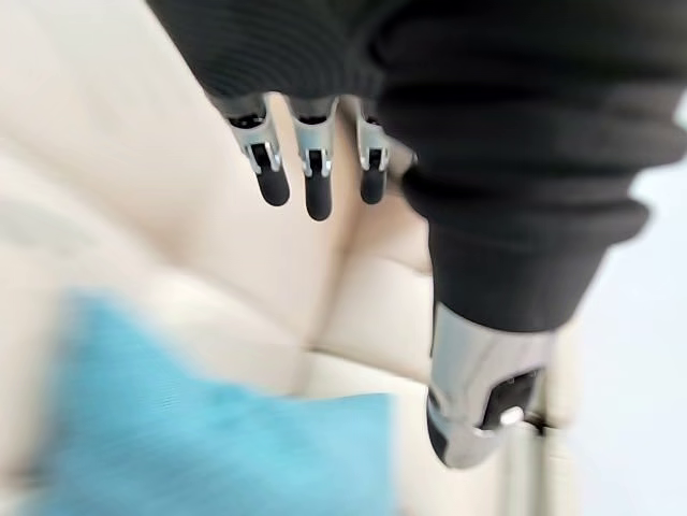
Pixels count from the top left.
Please tell me the depth of pixel x=449, y=245 as seen from the camera. Answer in a sentence. Answer: Its depth is about 2.6 inches.
What is the range offset of pixel x=322, y=205 behind pixel x=490, y=205? Tell me briefly. Answer: Something like 4.9 inches.
What's the depth of pixel x=500, y=262 in this frame? Tell me briefly. Answer: 2.4 inches or so.
How far does pixel x=484, y=333 lie from the point of view of this shot? Answer in a sentence. Answer: I'd say 2.9 inches.
Is the distance from the camera to pixel x=538, y=276 greater than the distance to pixel x=502, y=382? Answer: No.
Please give distance of pixel x=490, y=205 from pixel x=502, y=382. Answer in a sentence. Answer: I get 2.0 inches.
Estimate, in the real 3D scene, the distance from pixel x=322, y=205 to pixel x=500, y=262. Tell me briefly. Answer: Straight line: 5.2 inches.
Estimate how far pixel x=449, y=245 lies from pixel x=538, y=276 in the physical scene. Tell me briefly. Answer: roughly 0.7 inches
